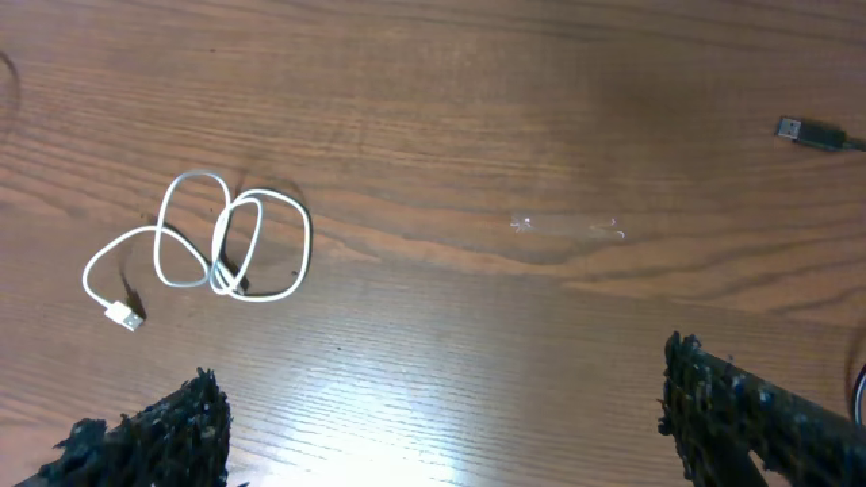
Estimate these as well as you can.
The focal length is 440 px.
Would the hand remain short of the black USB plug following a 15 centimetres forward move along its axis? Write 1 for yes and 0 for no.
1

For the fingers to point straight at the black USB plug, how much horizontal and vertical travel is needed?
right 26.8 centimetres; up 1.3 centimetres

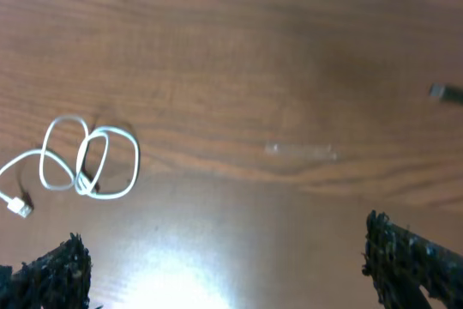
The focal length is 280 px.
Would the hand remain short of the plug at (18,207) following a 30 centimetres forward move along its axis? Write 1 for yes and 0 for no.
0

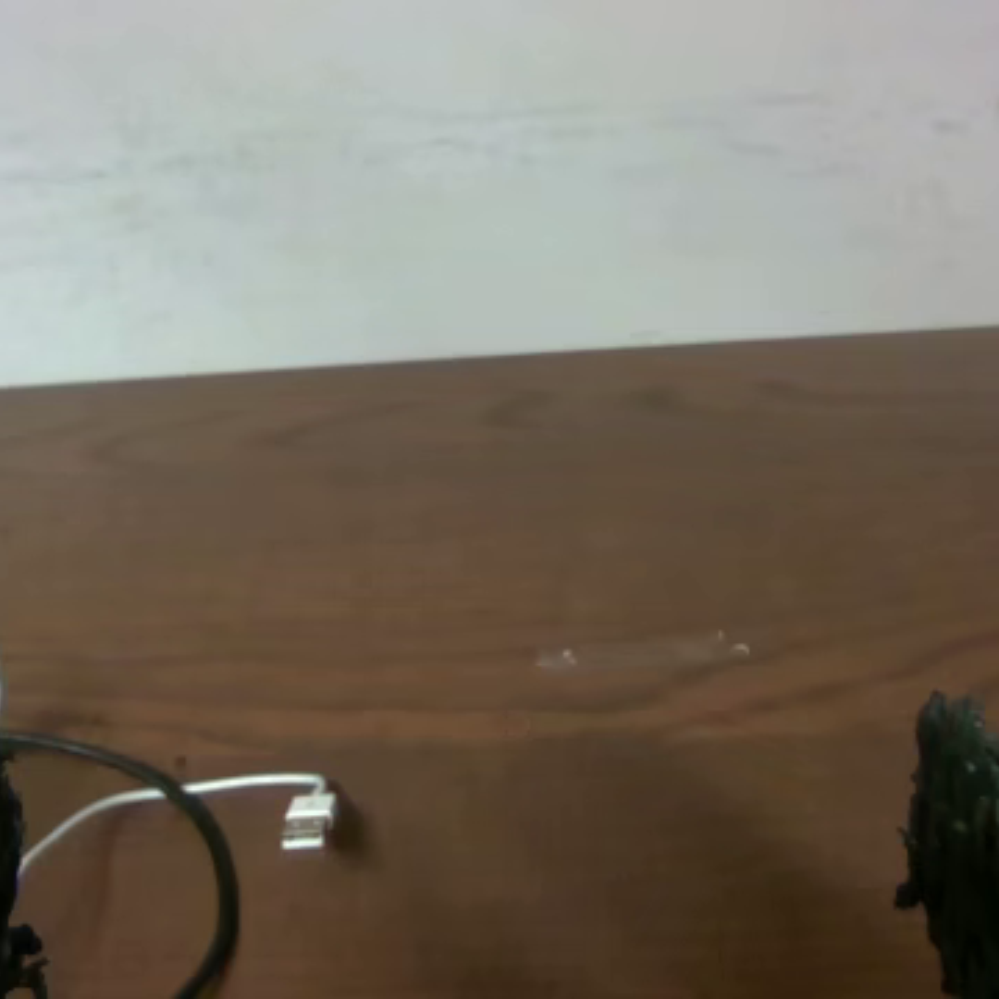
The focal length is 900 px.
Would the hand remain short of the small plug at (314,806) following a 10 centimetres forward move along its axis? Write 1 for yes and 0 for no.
1

